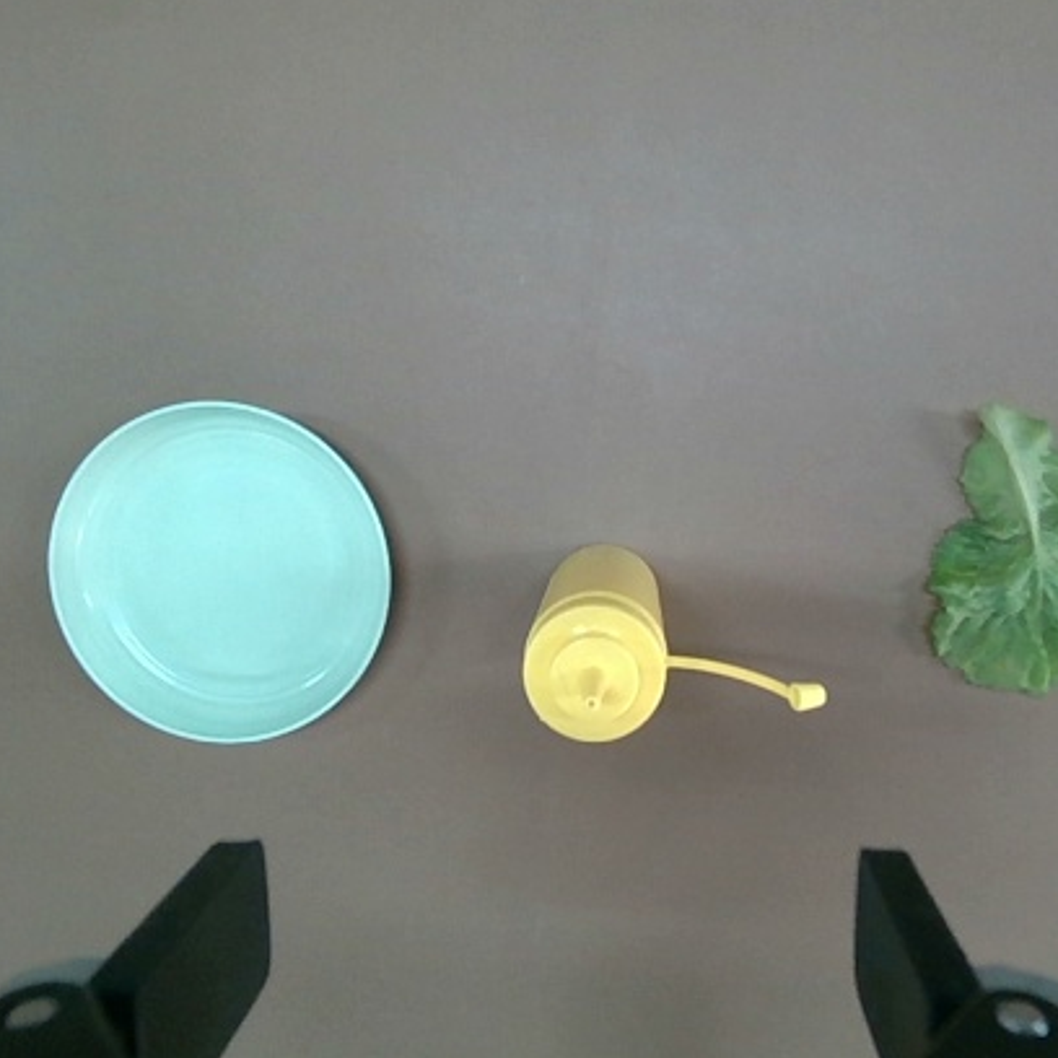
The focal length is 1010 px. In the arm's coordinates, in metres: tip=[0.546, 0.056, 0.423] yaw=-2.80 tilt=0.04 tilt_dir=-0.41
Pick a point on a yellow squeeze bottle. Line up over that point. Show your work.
Yellow squeeze bottle: pixel (595, 657)
Where the gripper would land: (637, 546)
Offset right in the image ≈ -0.013 m
Offset up in the image ≈ -0.026 m
Image right, in the arm's axes = (cos(yaw), sin(yaw)) = (cos(-2.80), sin(-2.80)) = (-0.942, -0.335)
Image up, in the arm's axes = (-sin(yaw), cos(yaw)) = (0.335, -0.942)
Move = offset right × image right + offset up × image up = -0.013 × (-0.942, -0.335) + (-0.026) × (0.335, -0.942) = (0.004, 0.029) m
Target = tip + move = (0.546, 0.056) + (0.004, 0.029) = (0.550, 0.085) m
Length of the move = √(0.004² + 0.029²) = 0.029 m
Lined up already (within 0.02 m)? 0.029 ≥ 0.02, so no
